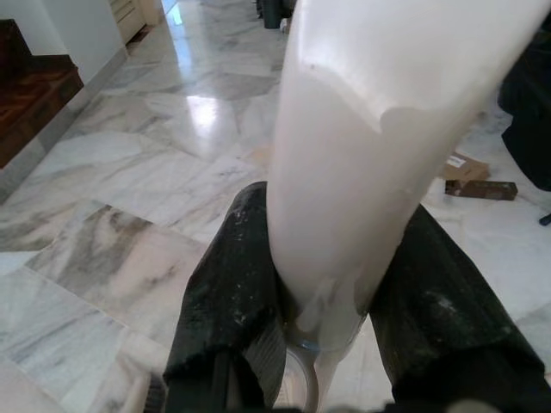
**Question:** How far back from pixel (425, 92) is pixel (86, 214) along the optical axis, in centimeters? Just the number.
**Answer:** 117.0

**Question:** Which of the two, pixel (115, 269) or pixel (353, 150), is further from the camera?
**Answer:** pixel (115, 269)

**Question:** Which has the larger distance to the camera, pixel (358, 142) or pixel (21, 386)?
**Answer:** pixel (21, 386)

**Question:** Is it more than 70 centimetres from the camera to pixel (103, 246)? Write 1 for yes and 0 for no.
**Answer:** 1

